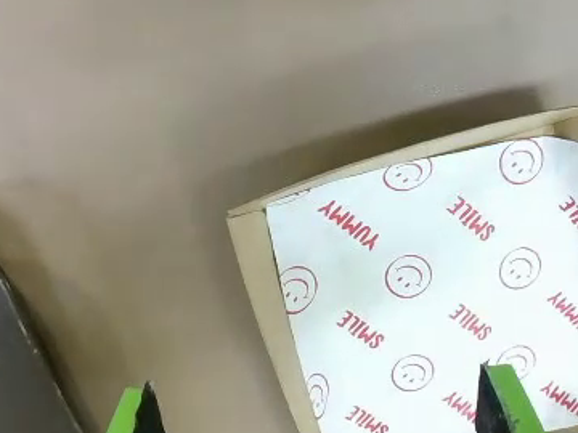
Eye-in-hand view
From the look of it, the spot at (302, 234) is 8 inches from the camera.
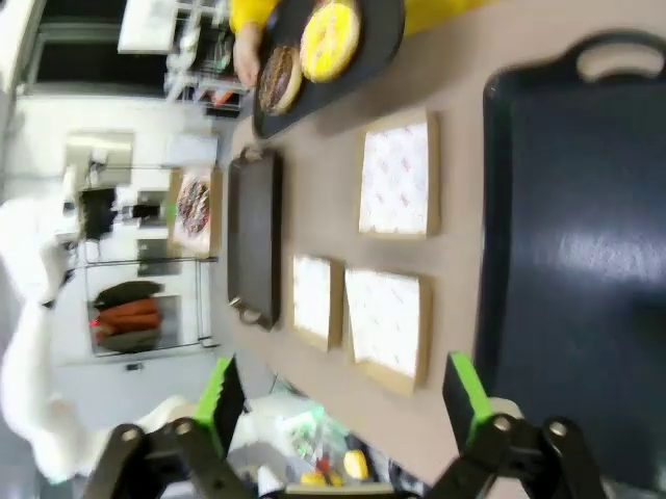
From the look of it, the spot at (59, 180) is 123 inches from the camera.
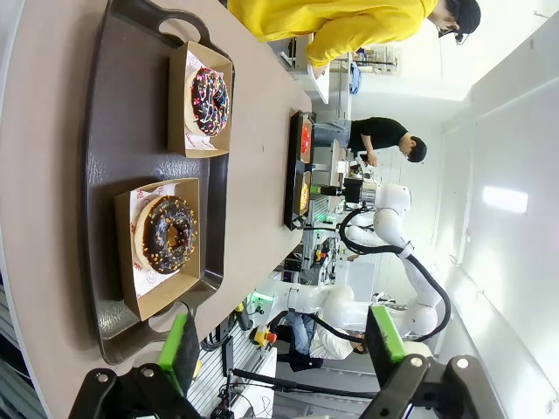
From the look of it, the spot at (514, 131) is 99 inches from the camera.
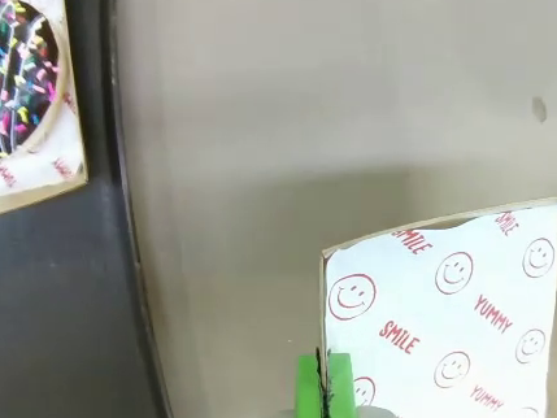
From the look of it, the spot at (12, 374) is 11 inches from the camera.
